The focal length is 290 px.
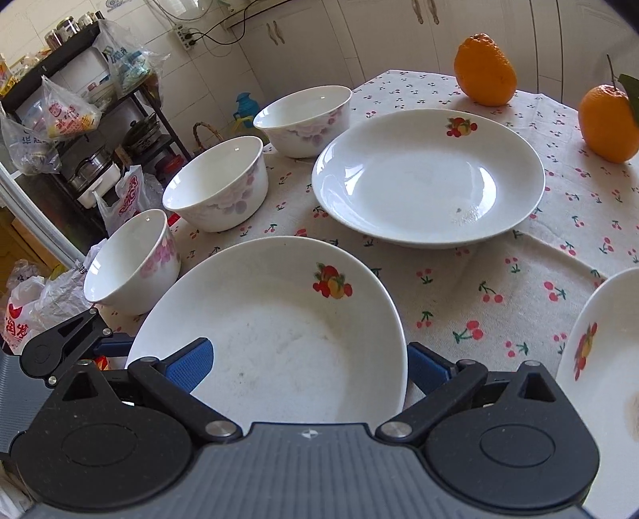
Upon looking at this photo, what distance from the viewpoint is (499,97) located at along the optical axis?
0.821 feet

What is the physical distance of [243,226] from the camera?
10.80 inches

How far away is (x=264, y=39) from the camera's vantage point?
48.40 inches

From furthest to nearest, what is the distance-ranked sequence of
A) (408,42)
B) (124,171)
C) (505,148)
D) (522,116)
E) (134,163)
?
(134,163)
(124,171)
(408,42)
(522,116)
(505,148)

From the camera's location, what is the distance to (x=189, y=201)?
11.20 inches

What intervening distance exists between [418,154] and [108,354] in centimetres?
31.9

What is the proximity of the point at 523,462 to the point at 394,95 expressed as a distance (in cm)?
43.3

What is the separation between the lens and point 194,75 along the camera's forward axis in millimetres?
1334

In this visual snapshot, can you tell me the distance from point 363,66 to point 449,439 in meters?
1.36

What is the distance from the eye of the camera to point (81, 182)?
95.7 centimetres

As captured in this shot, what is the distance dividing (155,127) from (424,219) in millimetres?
1487

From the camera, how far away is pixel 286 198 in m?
0.28

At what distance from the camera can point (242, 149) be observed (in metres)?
0.28

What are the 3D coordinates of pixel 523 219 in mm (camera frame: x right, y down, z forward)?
(123, -32, 137)

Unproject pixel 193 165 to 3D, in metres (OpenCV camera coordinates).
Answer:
(-0.127, -0.119, 0.293)

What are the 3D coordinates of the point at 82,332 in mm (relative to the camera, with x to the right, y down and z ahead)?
(-180, 46, 183)

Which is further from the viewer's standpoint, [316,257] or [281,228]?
[281,228]

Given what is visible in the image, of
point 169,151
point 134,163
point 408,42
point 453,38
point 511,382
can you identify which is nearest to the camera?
point 511,382

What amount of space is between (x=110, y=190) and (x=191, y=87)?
788 millimetres

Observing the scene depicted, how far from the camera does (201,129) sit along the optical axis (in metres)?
1.48

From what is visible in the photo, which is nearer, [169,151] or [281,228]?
[281,228]

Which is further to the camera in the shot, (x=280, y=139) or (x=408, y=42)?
(x=408, y=42)

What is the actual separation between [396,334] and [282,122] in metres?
0.29
